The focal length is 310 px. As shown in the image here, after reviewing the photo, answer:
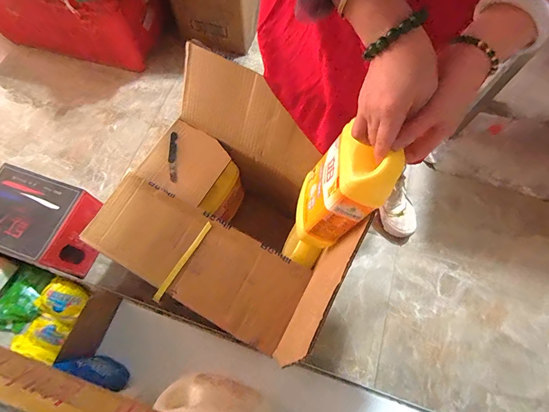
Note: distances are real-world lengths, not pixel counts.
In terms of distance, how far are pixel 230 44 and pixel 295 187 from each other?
572 millimetres

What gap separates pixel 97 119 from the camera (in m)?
0.924

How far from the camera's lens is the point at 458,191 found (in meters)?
0.871

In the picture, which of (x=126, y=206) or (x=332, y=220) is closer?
(x=332, y=220)

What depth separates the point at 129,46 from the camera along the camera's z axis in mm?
960

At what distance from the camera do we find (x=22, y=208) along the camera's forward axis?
64.8cm

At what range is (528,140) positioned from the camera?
869mm

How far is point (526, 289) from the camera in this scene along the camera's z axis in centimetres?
77.7

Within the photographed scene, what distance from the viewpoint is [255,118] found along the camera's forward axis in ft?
1.893

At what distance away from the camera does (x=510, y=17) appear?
0.944 feet

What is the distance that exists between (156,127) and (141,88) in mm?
160

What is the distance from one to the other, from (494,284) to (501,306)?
2.12 inches

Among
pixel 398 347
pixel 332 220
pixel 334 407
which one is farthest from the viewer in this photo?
pixel 398 347

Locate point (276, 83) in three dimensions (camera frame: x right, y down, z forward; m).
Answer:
(0.004, -0.213, 0.530)

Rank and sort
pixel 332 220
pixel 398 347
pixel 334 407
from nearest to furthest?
pixel 332 220, pixel 334 407, pixel 398 347

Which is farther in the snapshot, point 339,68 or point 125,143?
point 125,143

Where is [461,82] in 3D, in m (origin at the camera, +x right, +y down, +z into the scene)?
(0.187, -0.124, 0.306)

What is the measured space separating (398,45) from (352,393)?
0.569m

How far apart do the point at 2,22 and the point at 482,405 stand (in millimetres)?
1606

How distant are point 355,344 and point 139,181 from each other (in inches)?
23.49

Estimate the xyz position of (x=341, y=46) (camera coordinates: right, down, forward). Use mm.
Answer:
(104, -246, 471)

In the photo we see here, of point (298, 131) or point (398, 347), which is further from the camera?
point (398, 347)

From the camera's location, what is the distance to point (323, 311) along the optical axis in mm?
379
